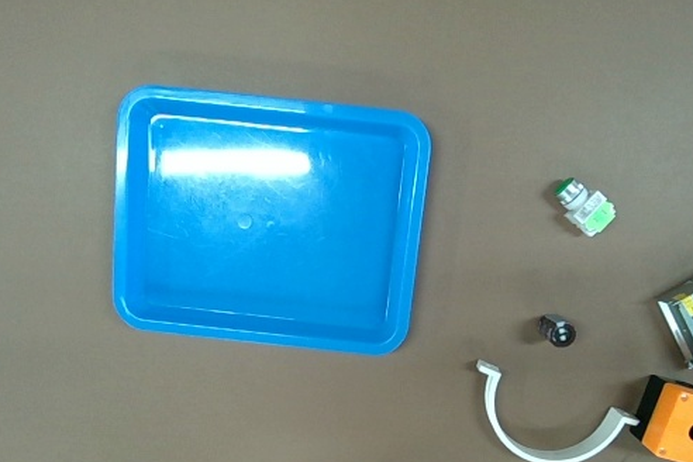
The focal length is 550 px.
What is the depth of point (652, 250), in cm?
61.5
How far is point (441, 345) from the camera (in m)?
0.641
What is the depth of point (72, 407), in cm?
66.4
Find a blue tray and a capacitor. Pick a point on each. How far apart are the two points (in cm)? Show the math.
Blue tray: pixel (271, 213), depth ≈ 61.5 cm
Capacitor: pixel (555, 328), depth ≈ 58.2 cm
Offset in the image plane ≈ 33.4 cm
Depth offset = 61.5 − 58.2 = 3.3 cm
Total distance = √(offset in the image plane² + depth offset²) = √(33.4² + 3.3²) = 33.6 cm
